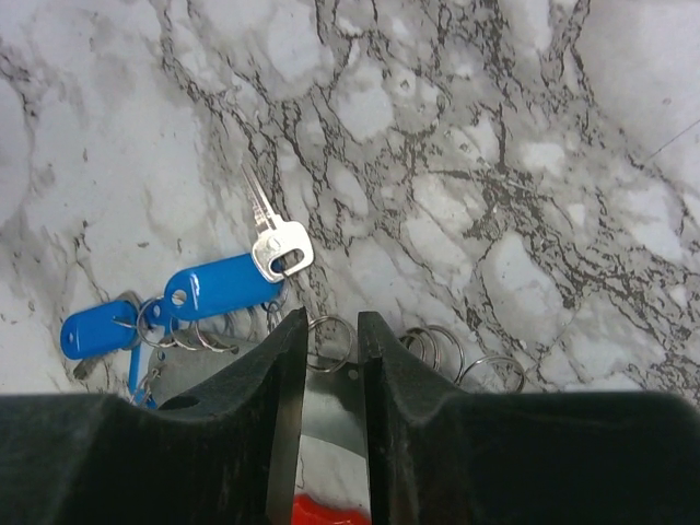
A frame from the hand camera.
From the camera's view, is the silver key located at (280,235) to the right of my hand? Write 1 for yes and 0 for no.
0

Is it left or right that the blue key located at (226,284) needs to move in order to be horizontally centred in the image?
right

